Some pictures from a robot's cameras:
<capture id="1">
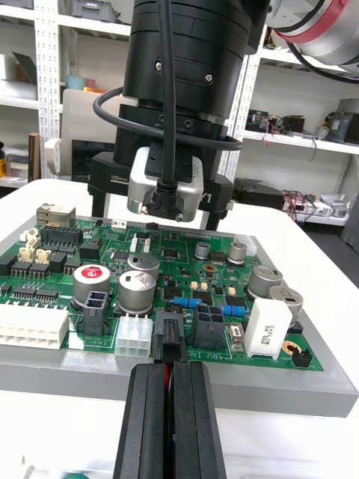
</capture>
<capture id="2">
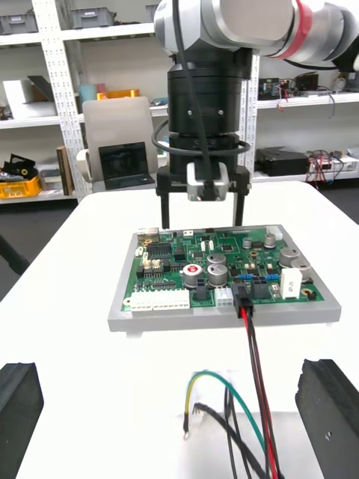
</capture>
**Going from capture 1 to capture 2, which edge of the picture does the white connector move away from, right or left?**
Left

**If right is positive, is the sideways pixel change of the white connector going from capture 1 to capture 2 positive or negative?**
Positive

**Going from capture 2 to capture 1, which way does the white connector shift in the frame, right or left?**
Left

